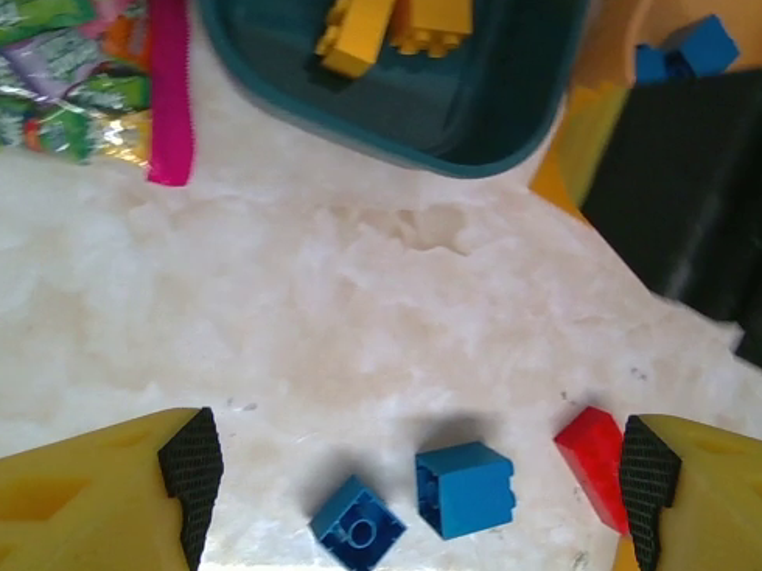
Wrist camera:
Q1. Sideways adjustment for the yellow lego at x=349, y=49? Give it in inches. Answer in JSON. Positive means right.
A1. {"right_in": -1.3}

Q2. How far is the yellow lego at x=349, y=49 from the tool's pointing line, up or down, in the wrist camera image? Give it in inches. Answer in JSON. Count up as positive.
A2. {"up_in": 0.7}

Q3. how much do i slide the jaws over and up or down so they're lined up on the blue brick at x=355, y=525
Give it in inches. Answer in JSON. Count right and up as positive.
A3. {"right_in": -1.2, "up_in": -7.0}

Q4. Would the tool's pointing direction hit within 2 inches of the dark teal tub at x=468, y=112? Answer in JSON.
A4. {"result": true}

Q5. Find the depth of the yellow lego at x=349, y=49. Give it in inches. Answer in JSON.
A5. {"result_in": 10.9}

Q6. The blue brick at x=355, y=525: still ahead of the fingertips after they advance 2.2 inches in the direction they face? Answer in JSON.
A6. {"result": true}

